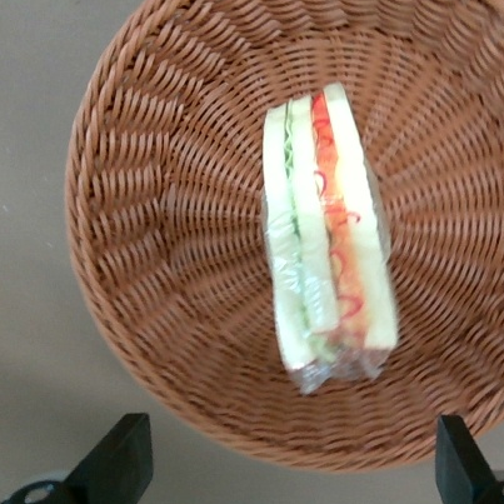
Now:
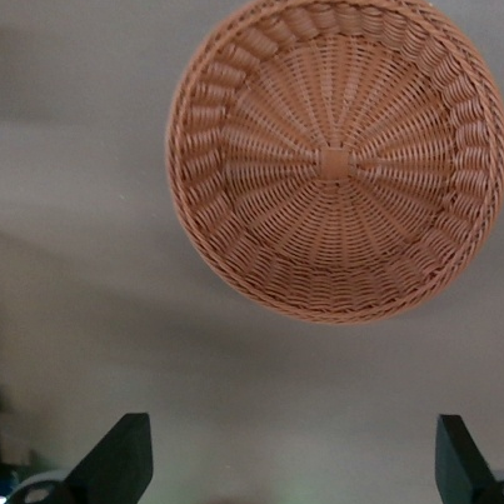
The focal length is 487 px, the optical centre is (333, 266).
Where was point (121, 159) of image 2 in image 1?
[16, 153]
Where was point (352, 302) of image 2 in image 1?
[319, 435]
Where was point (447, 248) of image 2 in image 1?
[482, 379]
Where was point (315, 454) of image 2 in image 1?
out of view
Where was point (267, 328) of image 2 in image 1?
[186, 441]
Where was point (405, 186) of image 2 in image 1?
[432, 273]
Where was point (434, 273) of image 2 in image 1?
hidden
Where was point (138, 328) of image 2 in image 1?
out of view
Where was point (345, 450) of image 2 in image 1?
out of view
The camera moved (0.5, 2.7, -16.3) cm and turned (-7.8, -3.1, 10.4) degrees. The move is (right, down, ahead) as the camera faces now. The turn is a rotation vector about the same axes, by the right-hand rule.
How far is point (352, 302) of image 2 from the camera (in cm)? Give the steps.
In image 1: (319, 435)
Lens distortion: small
Without the rotation = (319, 435) rotated by (7.8, 3.1, -10.4) degrees = (369, 362)
Disparity in y = 362 - 302 = 60 px
Pixels from centre = 362 - 266 = 96 px
Depth = (focal length · move down - pixels from centre · move ahead) / disparity = (487 · 2.7 - 96 · (-16.3)) / 60 = (1314.9 - (-1564.8)) / 60 = 2879.7 / 60 = 48.0 cm
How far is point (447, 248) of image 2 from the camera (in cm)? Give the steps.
In image 1: (482, 379)
Lens distortion: small
Without the rotation = (482, 379) rotated by (7.8, 3.1, -10.4) degrees = (520, 282)
Disparity in x = 520 - 447 = 73 px
Pixels from centre = 520 - 333 = 187 px
Depth = (focal length · move right - pixels from centre · move ahead) / disparity = (487 · 0.5 - 187 · (-16.3)) / 73 = (243.5 - (-3048.1)) / 73 = 3291.6 / 73 = 45.1 cm
